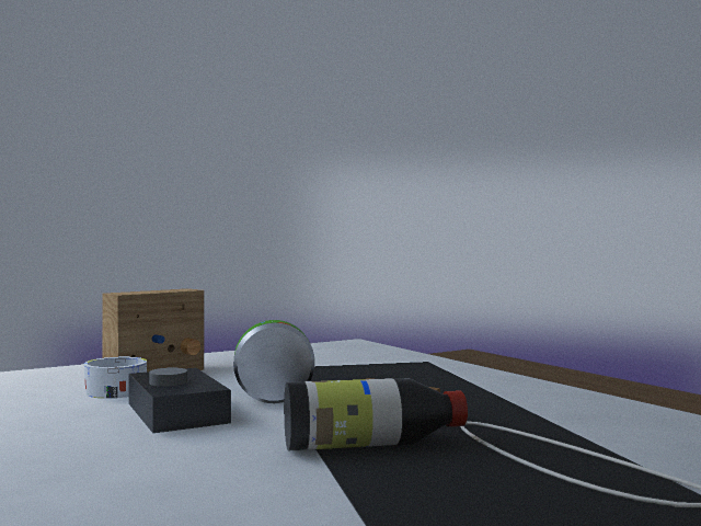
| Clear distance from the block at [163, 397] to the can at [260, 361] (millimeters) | 24 |
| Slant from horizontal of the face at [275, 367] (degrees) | 90 |
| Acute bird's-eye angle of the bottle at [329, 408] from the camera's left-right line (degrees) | 11 |
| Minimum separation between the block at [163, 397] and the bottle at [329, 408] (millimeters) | 74 |
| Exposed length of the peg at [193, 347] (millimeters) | 15 |
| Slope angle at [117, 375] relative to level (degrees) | 88 |
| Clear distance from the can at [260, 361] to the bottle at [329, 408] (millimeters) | 120 |
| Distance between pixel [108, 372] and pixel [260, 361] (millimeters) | 168 |
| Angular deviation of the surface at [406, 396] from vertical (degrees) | 41 |
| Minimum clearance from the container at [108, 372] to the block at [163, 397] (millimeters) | 29 |
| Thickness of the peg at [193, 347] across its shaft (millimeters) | 20 |
